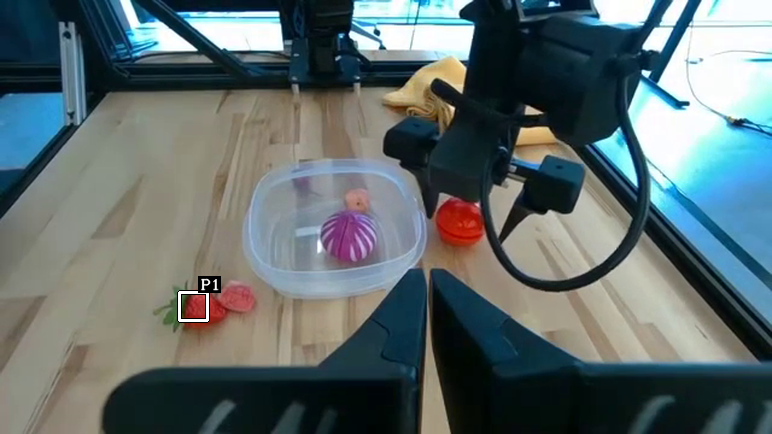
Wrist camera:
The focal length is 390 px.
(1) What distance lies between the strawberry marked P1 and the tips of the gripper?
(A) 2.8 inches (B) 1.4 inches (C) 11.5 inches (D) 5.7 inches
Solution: C
